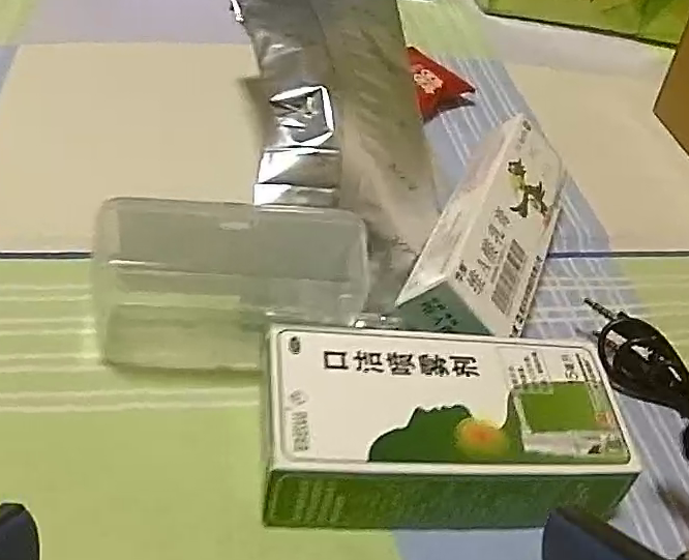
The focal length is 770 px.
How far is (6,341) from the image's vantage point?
0.252 meters

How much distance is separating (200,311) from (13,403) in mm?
70

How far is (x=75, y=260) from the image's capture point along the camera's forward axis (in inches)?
11.30

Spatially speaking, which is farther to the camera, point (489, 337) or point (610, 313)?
point (610, 313)

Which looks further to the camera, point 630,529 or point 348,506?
point 630,529

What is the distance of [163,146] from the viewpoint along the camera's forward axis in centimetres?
34.8

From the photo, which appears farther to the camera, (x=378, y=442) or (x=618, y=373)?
(x=618, y=373)

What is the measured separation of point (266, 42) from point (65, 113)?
11.4 cm

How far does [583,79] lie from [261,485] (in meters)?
0.371

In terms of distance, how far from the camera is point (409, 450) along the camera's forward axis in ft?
0.705

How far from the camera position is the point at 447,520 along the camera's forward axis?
0.227 m

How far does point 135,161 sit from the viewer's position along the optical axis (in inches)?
13.22

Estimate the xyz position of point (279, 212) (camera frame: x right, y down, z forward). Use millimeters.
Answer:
(-20, -21, 240)

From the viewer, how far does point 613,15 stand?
54.2 centimetres

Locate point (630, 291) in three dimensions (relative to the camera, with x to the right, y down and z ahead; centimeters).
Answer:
(13.1, 0.4, 33.7)

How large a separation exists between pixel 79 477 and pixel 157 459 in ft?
0.084

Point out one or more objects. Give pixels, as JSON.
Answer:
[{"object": "clear plastic case", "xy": [233, 281]}]

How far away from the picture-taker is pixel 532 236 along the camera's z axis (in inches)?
12.00
